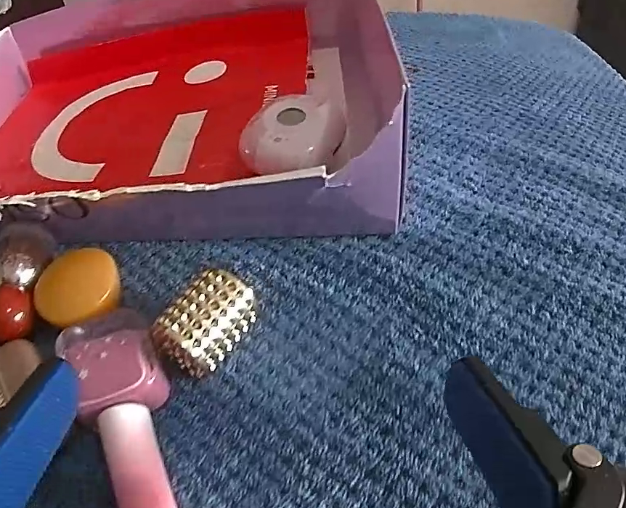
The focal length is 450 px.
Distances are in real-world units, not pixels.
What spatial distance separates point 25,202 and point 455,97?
0.243m

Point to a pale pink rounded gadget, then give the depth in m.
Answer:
(293, 133), 0.193 m

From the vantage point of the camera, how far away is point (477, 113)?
0.790 ft

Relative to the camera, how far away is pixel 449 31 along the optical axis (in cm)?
33.8

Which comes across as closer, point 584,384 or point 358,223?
point 584,384

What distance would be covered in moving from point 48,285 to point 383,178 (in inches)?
5.28

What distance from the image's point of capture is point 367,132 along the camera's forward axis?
0.232m

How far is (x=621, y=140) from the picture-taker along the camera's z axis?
220 millimetres

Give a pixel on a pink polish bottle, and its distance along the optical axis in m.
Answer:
(122, 403), 0.121 m

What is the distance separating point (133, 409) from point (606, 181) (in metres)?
0.233

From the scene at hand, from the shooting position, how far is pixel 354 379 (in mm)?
140

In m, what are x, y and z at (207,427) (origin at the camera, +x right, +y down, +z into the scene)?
(-0.032, 0.055, 0.130)

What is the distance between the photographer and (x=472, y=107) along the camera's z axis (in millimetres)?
247

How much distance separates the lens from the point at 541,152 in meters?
0.213

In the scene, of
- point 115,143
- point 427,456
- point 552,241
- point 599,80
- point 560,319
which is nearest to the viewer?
point 427,456

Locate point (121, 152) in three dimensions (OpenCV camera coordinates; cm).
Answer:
(-11.1, -6.0, 23.9)

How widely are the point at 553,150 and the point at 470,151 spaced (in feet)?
0.169

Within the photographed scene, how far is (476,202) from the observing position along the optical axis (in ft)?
0.624

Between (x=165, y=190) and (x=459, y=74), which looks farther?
(x=459, y=74)
